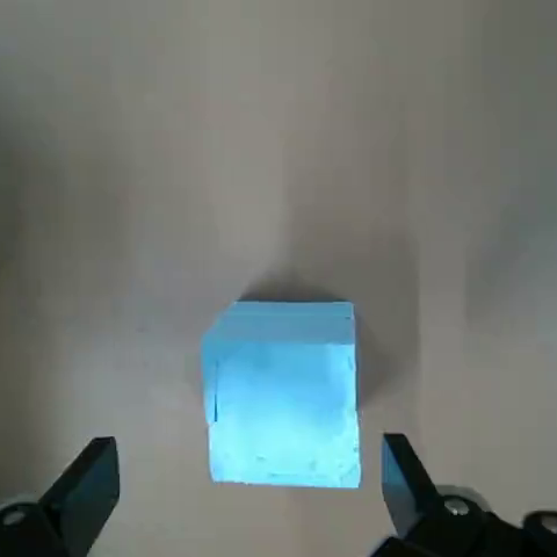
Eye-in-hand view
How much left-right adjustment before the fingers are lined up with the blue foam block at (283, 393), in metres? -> 0.010 metres to the right
